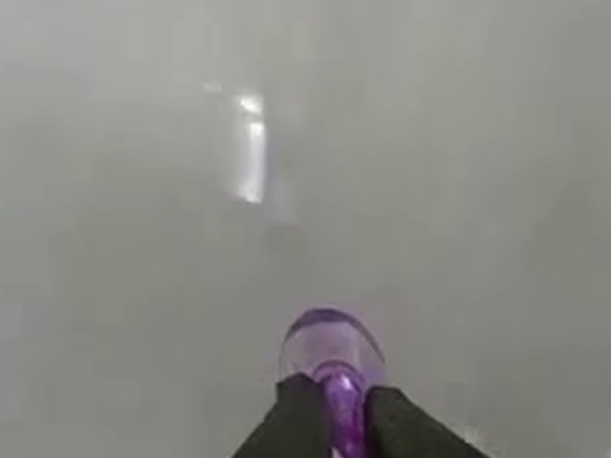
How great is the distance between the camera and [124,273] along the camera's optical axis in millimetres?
141

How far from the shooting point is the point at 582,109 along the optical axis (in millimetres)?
159

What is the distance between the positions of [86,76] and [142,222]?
0.087 ft

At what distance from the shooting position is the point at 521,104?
15.7 cm

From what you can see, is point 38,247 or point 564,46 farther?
point 564,46

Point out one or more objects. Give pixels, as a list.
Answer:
- small purple trinket (335, 353)

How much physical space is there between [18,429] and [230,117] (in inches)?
2.58

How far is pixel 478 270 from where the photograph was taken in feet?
0.51

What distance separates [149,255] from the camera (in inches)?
5.57

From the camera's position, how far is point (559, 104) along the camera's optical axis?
6.23 inches

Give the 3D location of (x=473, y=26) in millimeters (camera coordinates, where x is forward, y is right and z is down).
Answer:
(155, 31, -37)

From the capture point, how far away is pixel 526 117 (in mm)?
157

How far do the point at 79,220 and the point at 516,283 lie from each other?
0.08 m

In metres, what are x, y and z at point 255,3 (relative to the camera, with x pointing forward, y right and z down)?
(0.146, -0.009, -0.040)

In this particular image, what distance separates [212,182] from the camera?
144mm

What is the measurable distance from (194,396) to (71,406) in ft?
0.07
